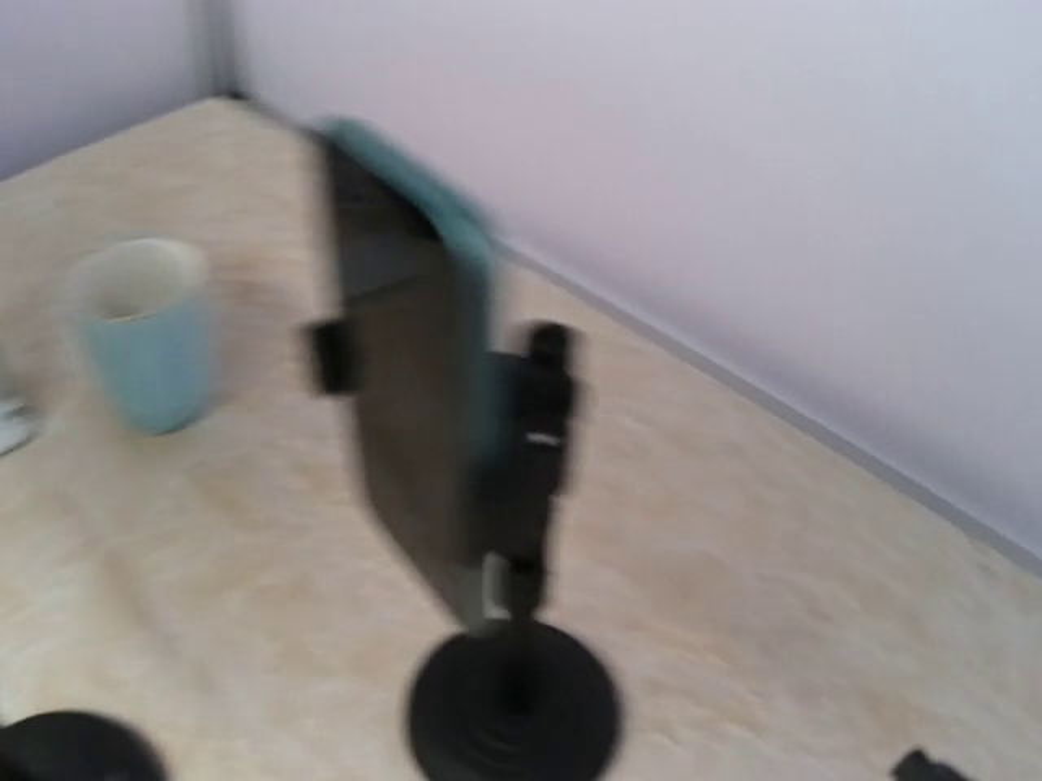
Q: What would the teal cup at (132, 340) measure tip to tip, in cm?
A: roughly 12.6 cm
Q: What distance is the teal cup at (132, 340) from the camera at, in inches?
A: roughly 18.3 in
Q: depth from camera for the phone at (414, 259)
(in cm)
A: roughly 16.7 cm
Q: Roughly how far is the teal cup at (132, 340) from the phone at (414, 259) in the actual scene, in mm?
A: roughly 360 mm
